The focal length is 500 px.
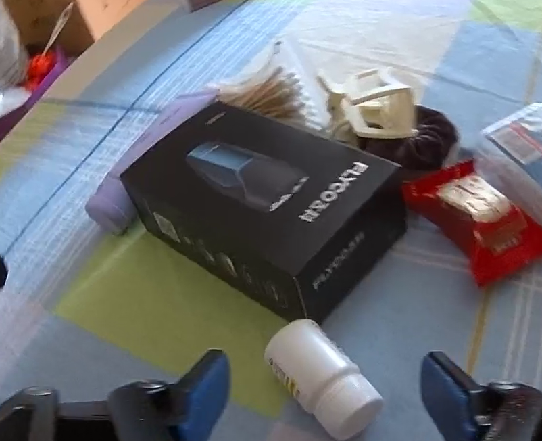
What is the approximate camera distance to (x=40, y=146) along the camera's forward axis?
39.1cm

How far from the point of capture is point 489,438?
70 millimetres

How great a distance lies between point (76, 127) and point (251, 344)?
264mm

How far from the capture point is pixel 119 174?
0.290 m

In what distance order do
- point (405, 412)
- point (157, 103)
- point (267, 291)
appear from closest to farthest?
point (405, 412) < point (267, 291) < point (157, 103)

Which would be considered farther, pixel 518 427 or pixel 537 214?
pixel 537 214

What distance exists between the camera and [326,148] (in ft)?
0.812

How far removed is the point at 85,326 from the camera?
0.845 feet

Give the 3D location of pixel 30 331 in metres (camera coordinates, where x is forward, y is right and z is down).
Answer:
(0.262, -0.139, 0.061)

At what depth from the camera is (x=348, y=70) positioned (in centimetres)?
36.2

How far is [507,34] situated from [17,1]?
114.8 cm

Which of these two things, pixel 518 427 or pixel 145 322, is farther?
pixel 145 322

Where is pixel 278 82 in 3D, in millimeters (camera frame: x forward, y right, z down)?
(303, 3, -85)

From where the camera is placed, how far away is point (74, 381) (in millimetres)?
235

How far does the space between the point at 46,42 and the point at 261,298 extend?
1.127 meters

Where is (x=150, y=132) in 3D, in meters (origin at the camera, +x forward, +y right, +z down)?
(0.312, -0.077, -0.056)

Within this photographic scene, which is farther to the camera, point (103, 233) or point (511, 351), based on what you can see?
point (103, 233)

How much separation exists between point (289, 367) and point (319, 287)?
0.038 metres

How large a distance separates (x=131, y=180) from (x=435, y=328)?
0.171 m

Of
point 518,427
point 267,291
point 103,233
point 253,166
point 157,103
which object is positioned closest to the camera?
point 518,427

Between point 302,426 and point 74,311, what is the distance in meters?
0.144

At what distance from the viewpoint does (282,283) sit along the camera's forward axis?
21.1cm

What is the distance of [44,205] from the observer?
337 millimetres
